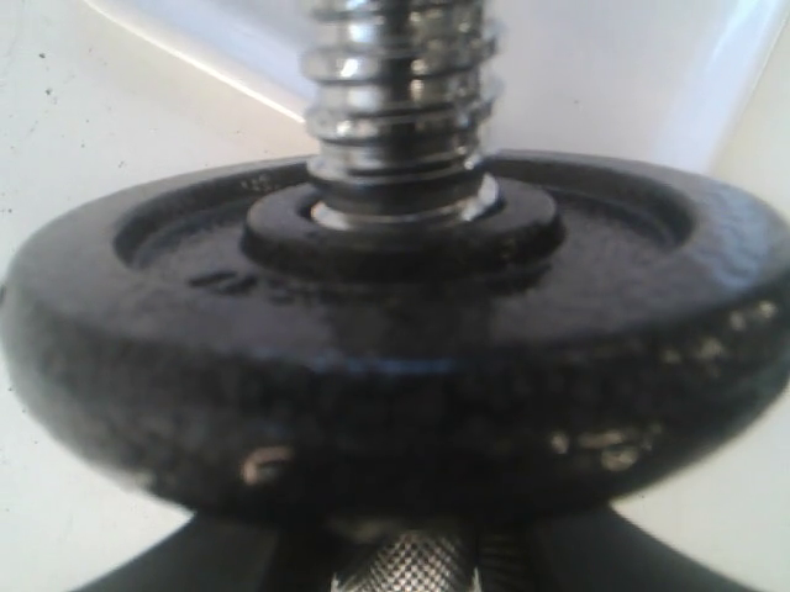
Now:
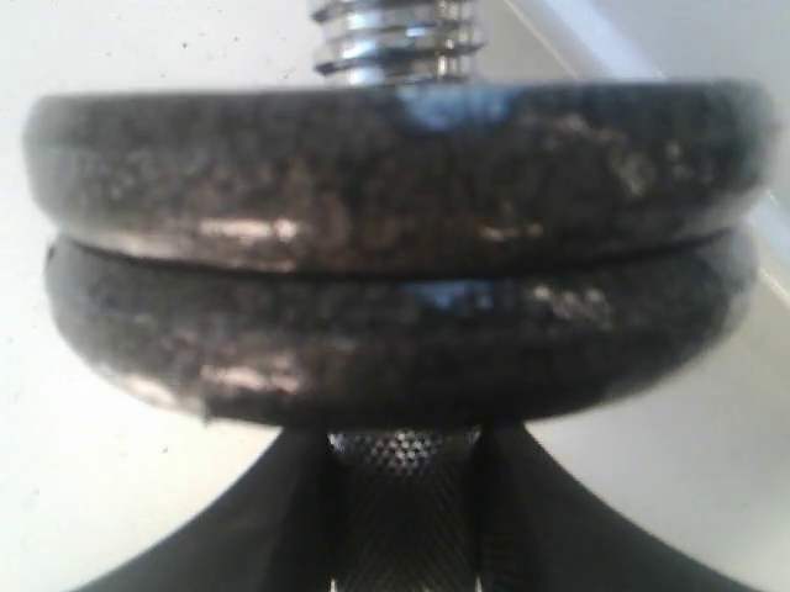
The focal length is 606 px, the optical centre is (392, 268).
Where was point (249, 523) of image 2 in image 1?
on the gripper
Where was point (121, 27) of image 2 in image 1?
out of view
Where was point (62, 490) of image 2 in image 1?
out of view
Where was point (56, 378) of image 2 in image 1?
out of view
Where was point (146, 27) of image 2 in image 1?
out of view
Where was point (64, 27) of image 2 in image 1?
out of view
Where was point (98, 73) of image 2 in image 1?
out of view
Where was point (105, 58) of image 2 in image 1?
out of view
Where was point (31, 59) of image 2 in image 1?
out of view
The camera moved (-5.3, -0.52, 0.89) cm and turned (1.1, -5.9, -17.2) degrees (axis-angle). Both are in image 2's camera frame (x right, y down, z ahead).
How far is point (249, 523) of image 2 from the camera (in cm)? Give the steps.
In image 1: it moves with the camera, so can't triangulate
Depth ≈ 7.1 cm
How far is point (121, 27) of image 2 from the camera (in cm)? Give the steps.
In image 1: out of view, so can't triangulate
Depth ≈ 16.0 cm
